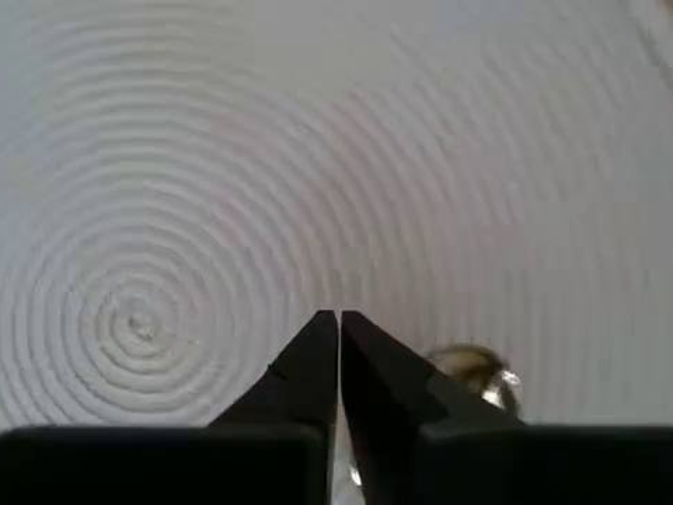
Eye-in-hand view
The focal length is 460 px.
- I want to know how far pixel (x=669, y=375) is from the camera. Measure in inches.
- Approximately 5.4 inches
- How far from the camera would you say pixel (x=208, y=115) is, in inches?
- Approximately 5.5 inches
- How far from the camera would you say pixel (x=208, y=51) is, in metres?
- Approximately 0.139 metres
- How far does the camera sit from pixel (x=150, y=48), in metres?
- Approximately 0.140 metres
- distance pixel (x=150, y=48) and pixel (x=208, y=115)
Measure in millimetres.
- Approximately 29 millimetres
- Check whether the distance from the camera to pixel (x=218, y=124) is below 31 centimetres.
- Yep
